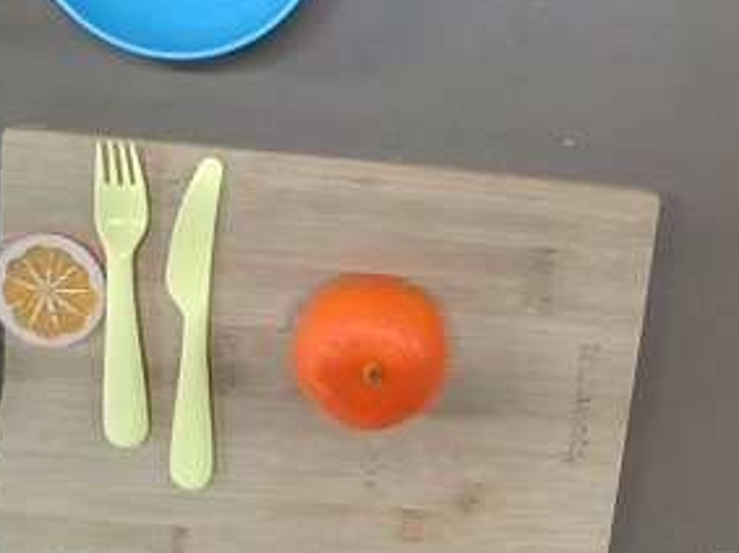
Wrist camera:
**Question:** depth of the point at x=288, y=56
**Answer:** Maybe 51 centimeters.

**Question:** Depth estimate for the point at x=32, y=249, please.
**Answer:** About 52 centimeters.

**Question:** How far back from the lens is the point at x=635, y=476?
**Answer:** Close to 56 centimeters.

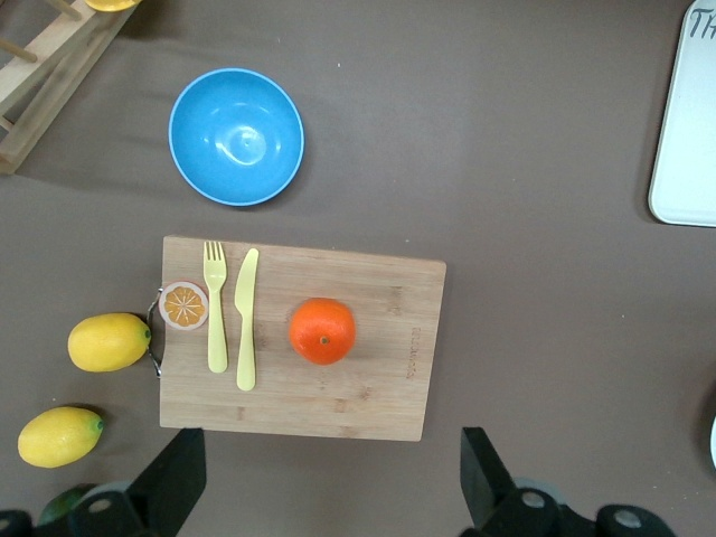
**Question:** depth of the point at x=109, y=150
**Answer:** Maybe 48 centimeters.

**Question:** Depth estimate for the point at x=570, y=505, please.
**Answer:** About 62 centimeters.

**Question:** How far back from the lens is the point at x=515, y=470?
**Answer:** Close to 60 centimeters.

